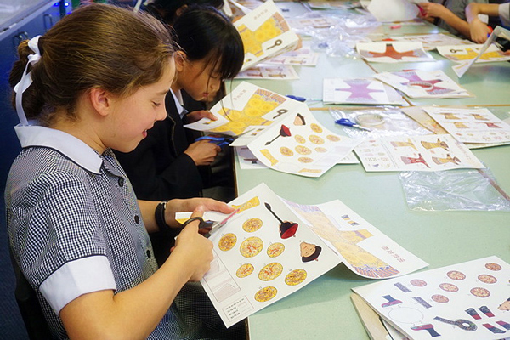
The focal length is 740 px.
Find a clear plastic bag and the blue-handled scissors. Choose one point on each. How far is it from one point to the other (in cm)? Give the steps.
Clear plastic bag: pixel (384, 127), depth ≈ 177.9 cm
Blue-handled scissors: pixel (217, 140), depth ≈ 181.8 cm
Gap in the image plane ≈ 40.3 cm
Depth gap = 181.8 - 177.9 = 3.9 cm
Distance = √(gap in the image plane² + depth gap²) = √(40.3² + 3.9²) = 40.5 cm
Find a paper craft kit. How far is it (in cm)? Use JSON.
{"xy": [291, 252], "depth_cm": 129.5}
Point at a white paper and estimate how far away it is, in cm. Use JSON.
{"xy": [416, 153], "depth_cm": 165.7}
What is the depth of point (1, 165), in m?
2.402
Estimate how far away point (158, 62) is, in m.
1.281
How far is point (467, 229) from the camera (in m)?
1.407
